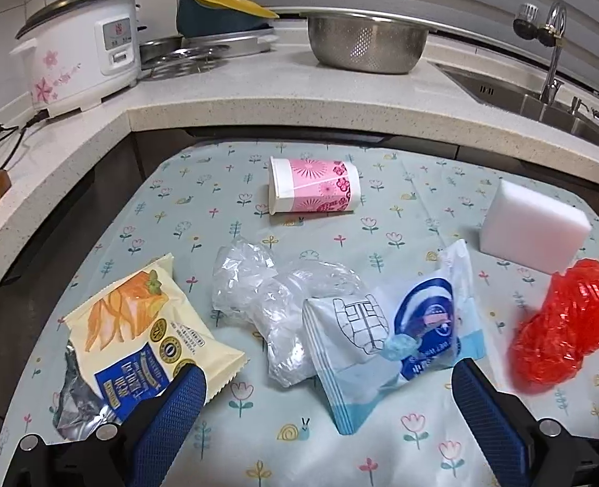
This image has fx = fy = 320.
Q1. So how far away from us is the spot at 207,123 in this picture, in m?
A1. 0.424

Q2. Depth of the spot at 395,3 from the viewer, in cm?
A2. 72.4

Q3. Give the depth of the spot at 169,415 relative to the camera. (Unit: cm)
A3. 8.2

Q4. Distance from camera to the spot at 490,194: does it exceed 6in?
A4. Yes

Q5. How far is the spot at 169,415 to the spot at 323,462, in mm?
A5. 112

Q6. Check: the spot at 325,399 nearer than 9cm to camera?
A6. No

